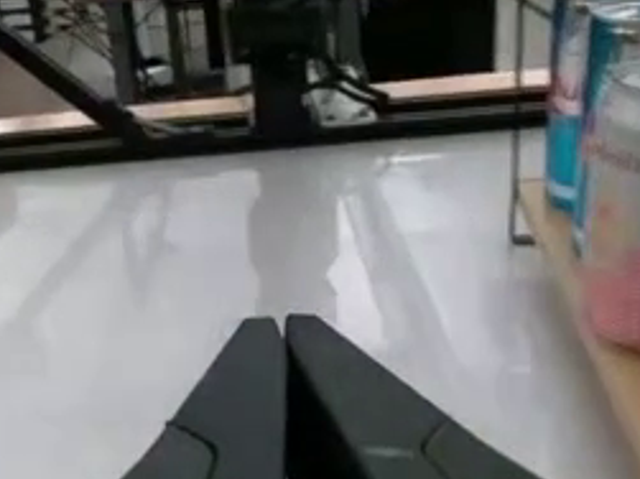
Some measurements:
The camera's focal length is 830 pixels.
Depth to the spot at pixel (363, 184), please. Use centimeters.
69.4 centimeters.
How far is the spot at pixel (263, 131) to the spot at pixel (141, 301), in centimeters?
30.3 centimeters.
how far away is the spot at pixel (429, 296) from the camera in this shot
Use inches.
20.7 inches.
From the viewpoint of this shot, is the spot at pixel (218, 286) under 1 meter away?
Yes.
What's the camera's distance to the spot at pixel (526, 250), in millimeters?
575 millimeters.
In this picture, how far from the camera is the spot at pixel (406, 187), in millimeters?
683 millimeters.
